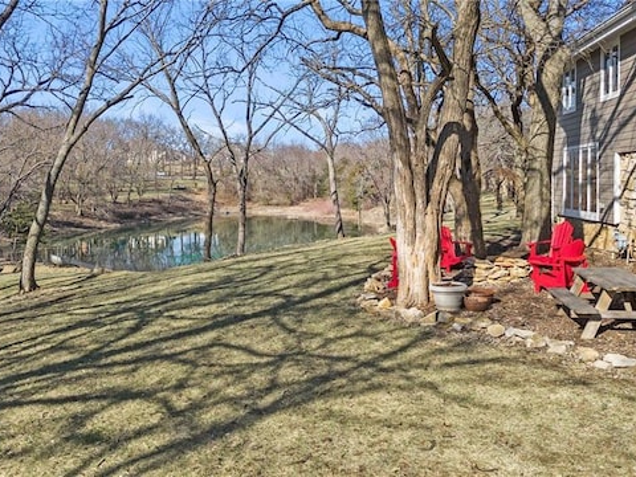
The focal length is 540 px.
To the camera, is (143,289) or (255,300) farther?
(143,289)

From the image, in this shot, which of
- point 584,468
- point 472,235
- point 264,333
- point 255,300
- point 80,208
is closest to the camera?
point 584,468

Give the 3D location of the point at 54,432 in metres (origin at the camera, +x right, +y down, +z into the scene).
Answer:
(-1.96, 1.45, 4.06)

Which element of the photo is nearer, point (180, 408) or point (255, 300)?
point (180, 408)

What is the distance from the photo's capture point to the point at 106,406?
446cm

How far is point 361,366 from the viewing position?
490 cm

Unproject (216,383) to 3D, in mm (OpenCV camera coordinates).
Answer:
(-888, 1272, 4760)

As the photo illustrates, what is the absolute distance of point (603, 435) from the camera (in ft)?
11.4

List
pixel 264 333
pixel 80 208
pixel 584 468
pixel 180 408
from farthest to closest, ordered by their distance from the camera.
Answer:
pixel 80 208 → pixel 264 333 → pixel 180 408 → pixel 584 468

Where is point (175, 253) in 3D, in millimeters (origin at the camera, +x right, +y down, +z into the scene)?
(-6571, 704, 25064)

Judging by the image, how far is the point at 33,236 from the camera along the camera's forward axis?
11367mm

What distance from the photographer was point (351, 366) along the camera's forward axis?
492 cm

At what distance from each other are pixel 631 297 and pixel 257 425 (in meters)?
4.19

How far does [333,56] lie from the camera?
14257mm

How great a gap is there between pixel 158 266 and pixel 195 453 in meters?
17.7

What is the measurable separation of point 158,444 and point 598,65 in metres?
11.3

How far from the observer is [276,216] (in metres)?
45.4

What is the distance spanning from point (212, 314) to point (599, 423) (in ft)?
16.3

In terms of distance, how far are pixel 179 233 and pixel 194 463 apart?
3178cm

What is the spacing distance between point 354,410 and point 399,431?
461 millimetres

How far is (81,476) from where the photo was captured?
3.40m

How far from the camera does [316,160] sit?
57.4 meters

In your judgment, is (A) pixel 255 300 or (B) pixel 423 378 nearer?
(B) pixel 423 378
